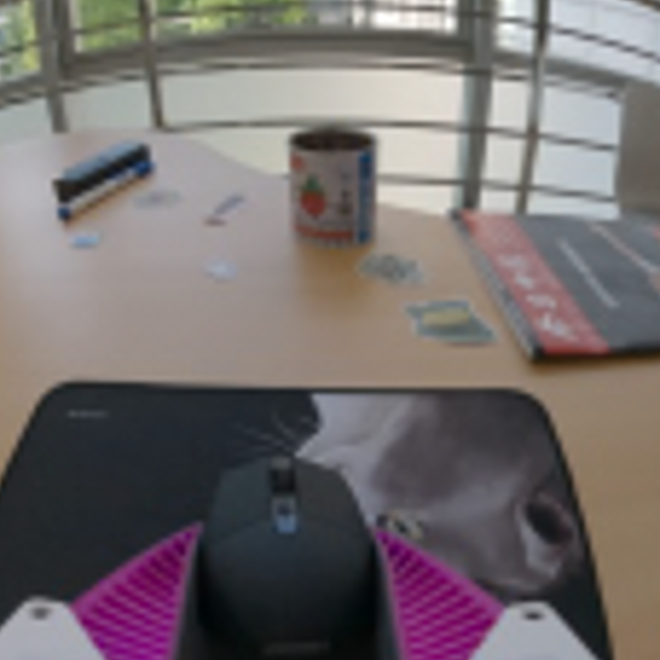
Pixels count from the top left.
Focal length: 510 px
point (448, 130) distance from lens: 165.9 centimeters
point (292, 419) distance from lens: 26.6 centimeters
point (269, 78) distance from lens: 155.1 centimeters
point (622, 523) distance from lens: 21.2 centimeters
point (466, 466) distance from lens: 24.3 centimeters
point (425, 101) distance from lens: 161.1 centimeters
